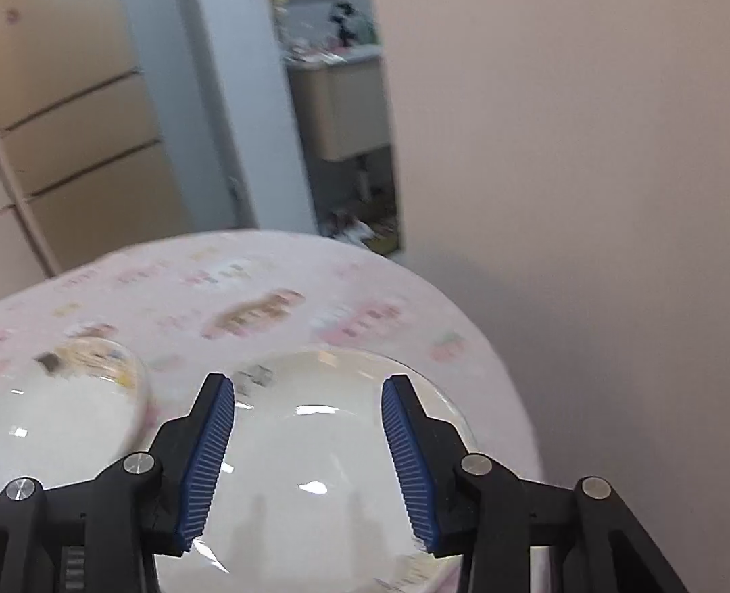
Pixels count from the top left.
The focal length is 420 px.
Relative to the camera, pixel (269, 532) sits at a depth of 0.211m.
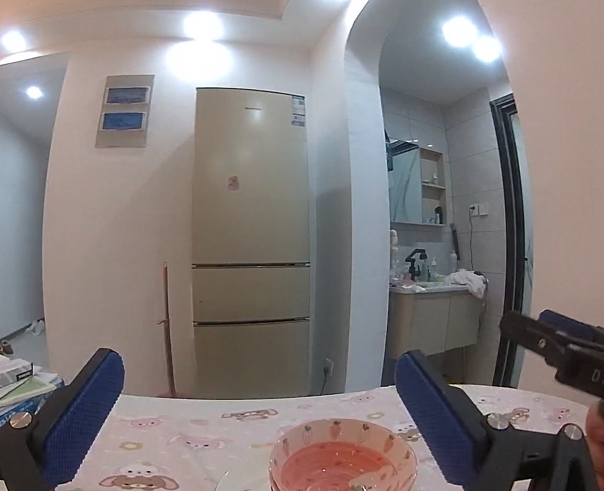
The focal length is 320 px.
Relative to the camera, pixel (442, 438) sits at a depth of 0.074m.
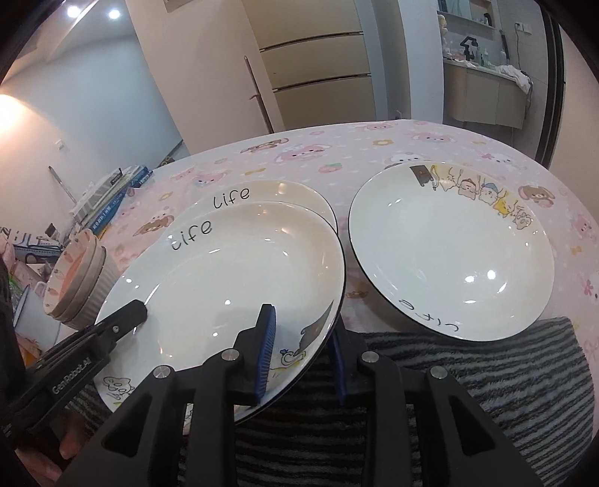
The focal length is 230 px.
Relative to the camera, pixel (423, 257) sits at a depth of 0.176m.
